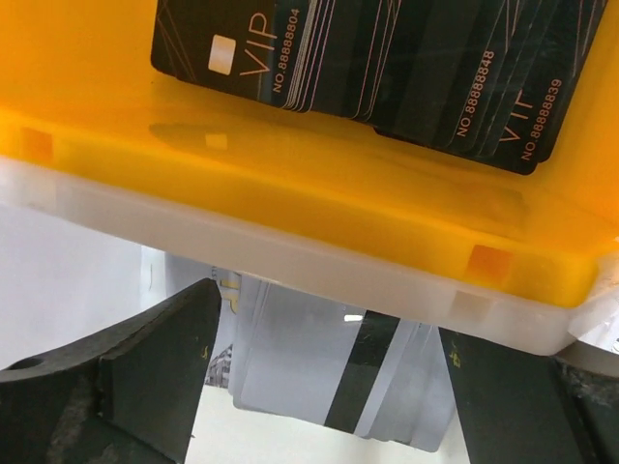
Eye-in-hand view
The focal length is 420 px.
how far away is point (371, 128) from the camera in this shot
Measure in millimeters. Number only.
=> 135
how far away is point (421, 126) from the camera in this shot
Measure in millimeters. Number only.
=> 128
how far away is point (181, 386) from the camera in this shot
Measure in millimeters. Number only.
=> 112
